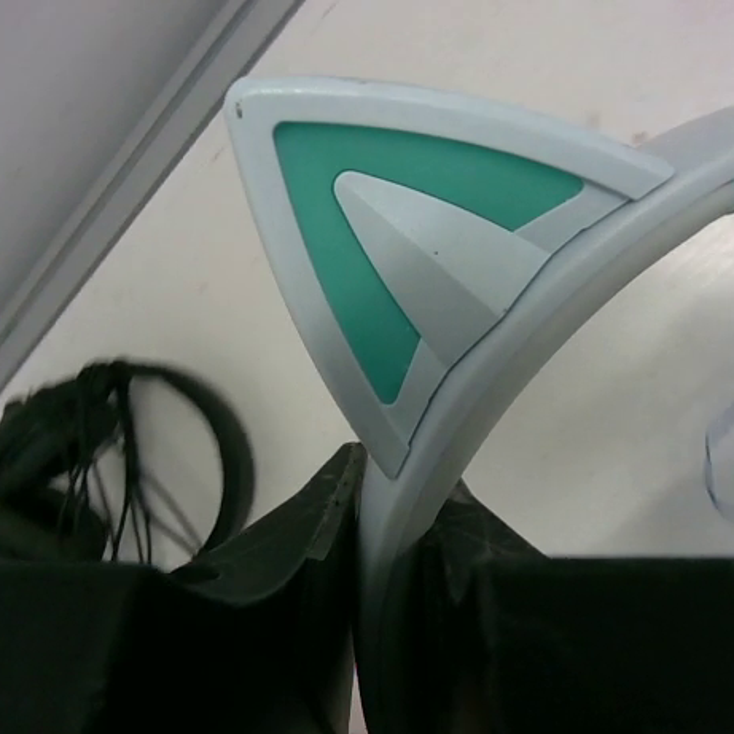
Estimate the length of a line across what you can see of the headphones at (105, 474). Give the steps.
Real size ~ 12.7 cm
Endpoints: (105, 363), (105, 548)
Size in pixels = 548 - 363 = 185 px
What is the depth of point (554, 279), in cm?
8.0
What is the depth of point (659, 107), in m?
0.32
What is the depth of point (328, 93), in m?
0.07
